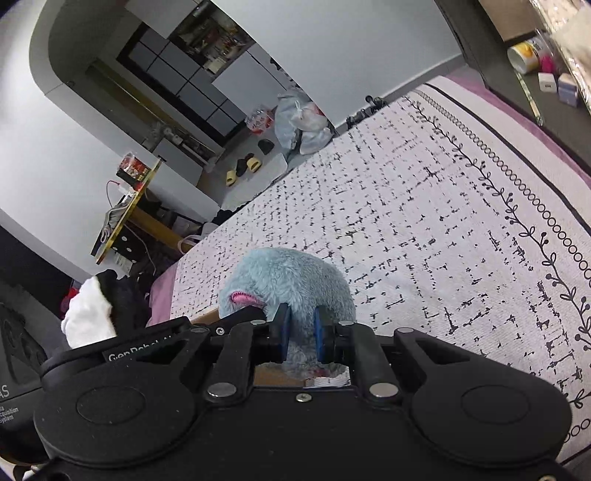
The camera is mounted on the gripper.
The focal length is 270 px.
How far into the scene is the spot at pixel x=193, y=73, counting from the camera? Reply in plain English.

Looking through the camera, the spot at pixel x=193, y=73 is about 260.3 centimetres away.

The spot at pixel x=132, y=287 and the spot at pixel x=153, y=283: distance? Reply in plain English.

The distance of the spot at pixel x=132, y=287 from the spot at pixel x=153, y=283 is about 9.3 centimetres.

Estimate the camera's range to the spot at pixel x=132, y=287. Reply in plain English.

The spot at pixel x=132, y=287 is at a depth of 89.0 centimetres.

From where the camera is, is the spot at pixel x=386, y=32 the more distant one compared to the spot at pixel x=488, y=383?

Yep

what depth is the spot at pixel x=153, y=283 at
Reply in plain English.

The distance between the camera and the spot at pixel x=153, y=283 comes out to 96.7 centimetres.

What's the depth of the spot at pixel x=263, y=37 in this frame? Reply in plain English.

The scene depth at the spot at pixel x=263, y=37 is 109.5 centimetres.

